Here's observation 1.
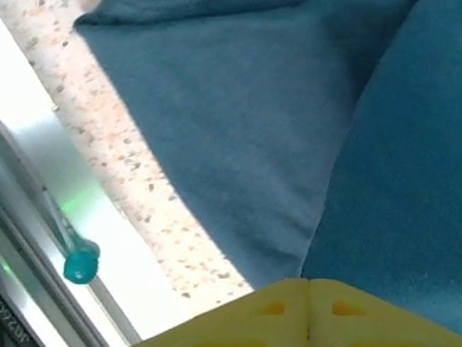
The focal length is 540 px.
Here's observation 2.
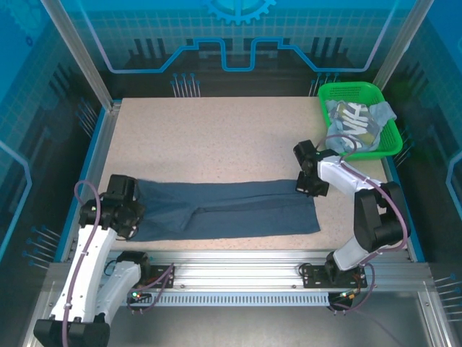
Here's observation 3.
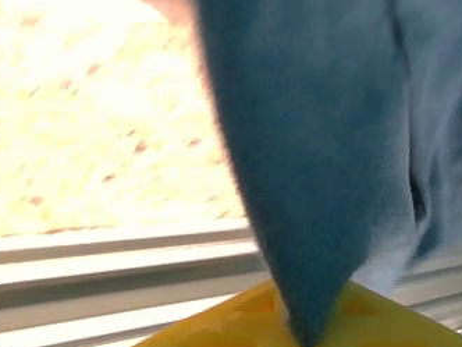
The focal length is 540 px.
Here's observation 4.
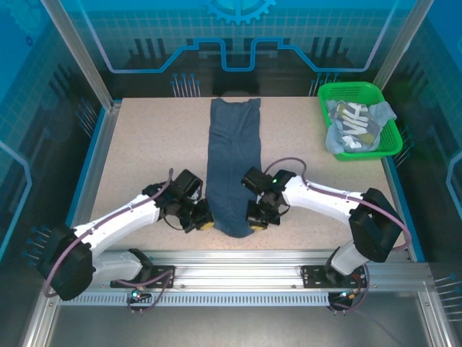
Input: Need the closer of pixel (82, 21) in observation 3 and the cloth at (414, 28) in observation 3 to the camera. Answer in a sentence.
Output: Pixel (82, 21) in observation 3 is nearer the lens.
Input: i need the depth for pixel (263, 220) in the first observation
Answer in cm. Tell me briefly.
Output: 22.5cm.
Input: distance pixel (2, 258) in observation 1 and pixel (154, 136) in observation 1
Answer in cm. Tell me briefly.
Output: Around 7.5cm.
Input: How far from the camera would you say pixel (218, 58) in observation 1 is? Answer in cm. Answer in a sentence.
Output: Pixel (218, 58) in observation 1 sits about 20.0cm away.
